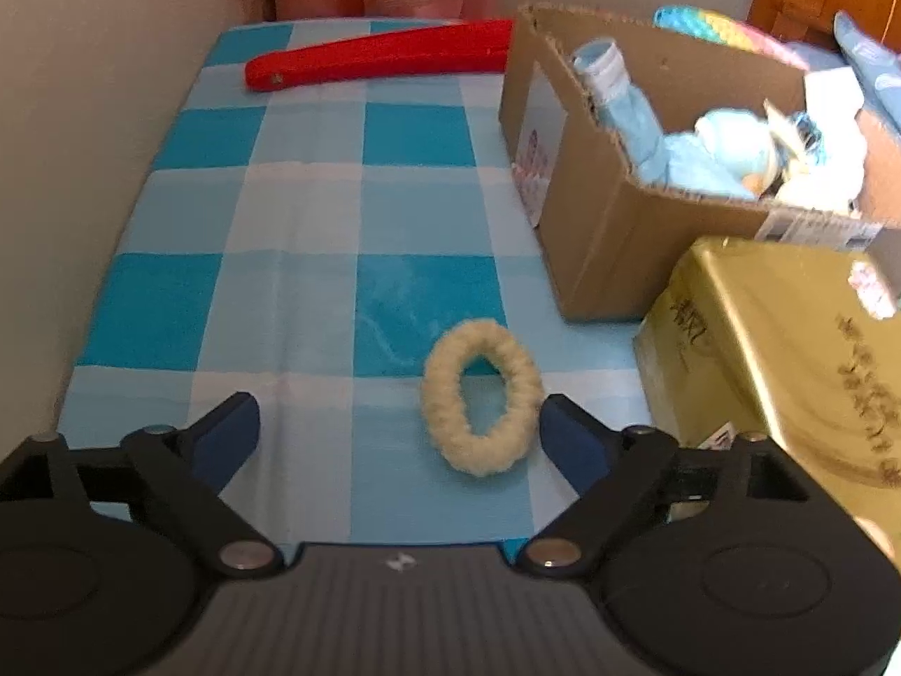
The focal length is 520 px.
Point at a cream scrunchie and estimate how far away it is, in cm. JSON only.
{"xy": [493, 453], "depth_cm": 14.4}
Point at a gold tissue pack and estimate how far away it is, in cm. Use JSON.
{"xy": [792, 343], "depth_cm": 11.2}
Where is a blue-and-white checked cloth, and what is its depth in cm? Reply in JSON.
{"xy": [310, 235], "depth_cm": 21.5}
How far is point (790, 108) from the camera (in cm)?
24.2
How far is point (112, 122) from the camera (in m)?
0.202
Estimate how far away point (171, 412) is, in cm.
16.3
